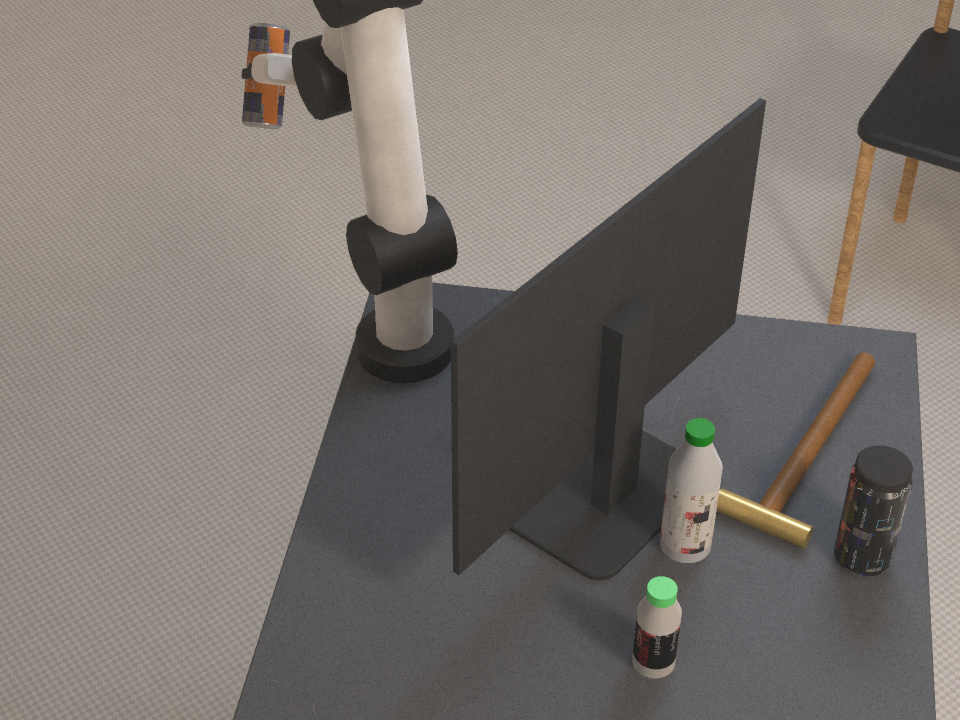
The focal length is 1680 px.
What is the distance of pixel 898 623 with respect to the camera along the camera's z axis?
178.9cm

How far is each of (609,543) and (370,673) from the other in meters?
0.31

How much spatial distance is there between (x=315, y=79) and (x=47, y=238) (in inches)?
68.38

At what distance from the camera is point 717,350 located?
210.9cm

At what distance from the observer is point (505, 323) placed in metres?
1.56

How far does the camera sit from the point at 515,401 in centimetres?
164.3

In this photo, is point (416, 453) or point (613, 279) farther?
point (416, 453)

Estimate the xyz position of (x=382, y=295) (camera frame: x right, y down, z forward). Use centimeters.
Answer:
(-11.6, -7.7, 200.7)

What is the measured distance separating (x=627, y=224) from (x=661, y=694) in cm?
48.1

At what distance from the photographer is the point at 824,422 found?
77.88 inches

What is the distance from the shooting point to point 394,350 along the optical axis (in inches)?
80.87

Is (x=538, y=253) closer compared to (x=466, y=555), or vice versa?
(x=466, y=555)

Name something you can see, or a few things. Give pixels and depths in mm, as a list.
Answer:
- bottle (691, 495): 1778 mm
- monitor (598, 366): 1758 mm

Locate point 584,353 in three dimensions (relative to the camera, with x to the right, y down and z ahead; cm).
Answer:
(10.7, -0.7, 171.7)

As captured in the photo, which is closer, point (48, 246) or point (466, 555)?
point (466, 555)

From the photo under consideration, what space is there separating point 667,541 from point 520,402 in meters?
0.30

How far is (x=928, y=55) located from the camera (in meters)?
3.18

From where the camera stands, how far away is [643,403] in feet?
5.99
